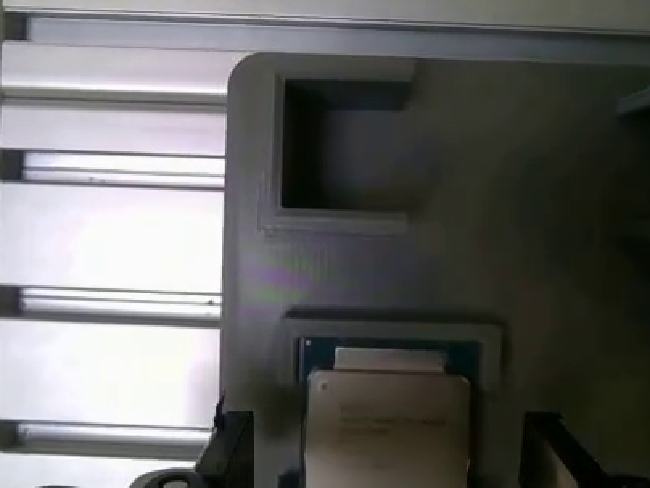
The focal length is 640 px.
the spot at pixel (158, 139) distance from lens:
0.183 m.
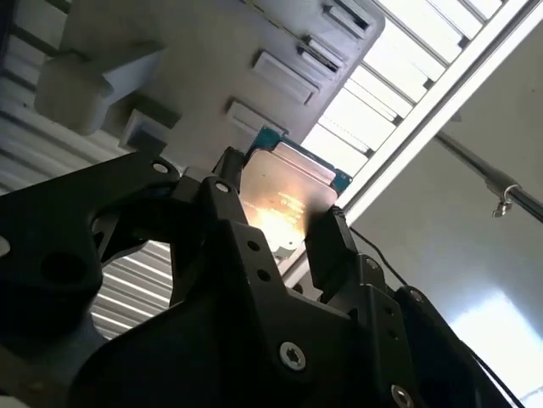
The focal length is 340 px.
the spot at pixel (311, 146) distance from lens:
0.331 m.
